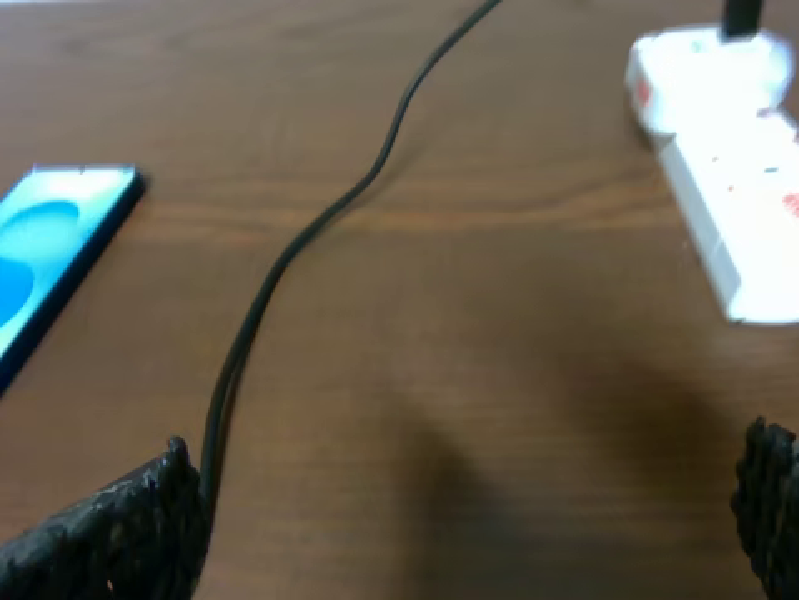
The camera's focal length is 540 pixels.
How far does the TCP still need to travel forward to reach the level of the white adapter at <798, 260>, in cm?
around 12.9 centimeters
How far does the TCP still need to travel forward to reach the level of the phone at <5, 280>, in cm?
around 16.2 centimeters
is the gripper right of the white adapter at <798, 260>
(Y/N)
N
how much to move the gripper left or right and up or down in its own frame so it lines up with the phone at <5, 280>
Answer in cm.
left 21.7 centimeters, down 2.8 centimeters
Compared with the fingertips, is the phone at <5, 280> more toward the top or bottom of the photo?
top
